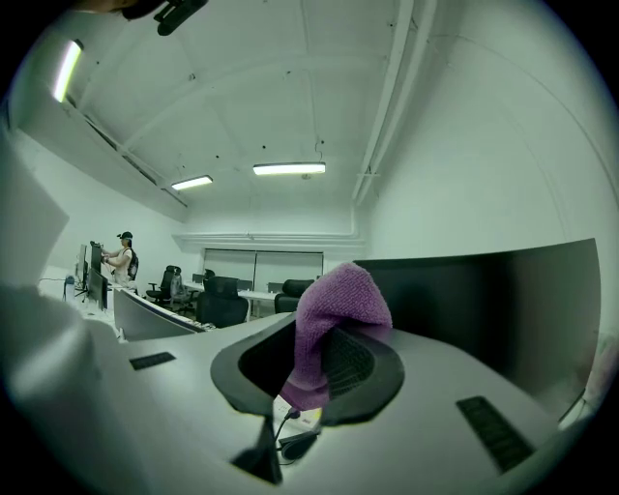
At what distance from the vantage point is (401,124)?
1.488m

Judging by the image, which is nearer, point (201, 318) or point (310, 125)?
point (201, 318)

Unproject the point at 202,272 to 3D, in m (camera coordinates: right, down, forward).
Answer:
(-3.214, 0.835, 3.787)

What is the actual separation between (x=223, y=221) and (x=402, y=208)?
13.660ft

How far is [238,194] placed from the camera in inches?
145.83

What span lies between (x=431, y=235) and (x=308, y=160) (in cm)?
246.3

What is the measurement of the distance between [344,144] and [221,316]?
2.964m

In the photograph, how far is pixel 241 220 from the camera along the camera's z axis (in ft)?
12.053

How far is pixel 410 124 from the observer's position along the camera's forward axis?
1.307 meters

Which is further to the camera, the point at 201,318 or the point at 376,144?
the point at 376,144

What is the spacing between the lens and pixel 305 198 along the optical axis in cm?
361.7

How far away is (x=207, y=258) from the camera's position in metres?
3.900

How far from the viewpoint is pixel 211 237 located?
3370 mm

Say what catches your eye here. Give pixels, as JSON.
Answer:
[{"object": "cloth", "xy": [335, 305]}, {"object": "dark screen", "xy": [504, 301]}]

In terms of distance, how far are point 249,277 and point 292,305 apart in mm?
2693

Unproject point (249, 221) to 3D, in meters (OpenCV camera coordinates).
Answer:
(-1.588, -0.588, 3.642)

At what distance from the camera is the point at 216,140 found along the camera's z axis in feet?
6.926

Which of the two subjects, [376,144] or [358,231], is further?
[358,231]
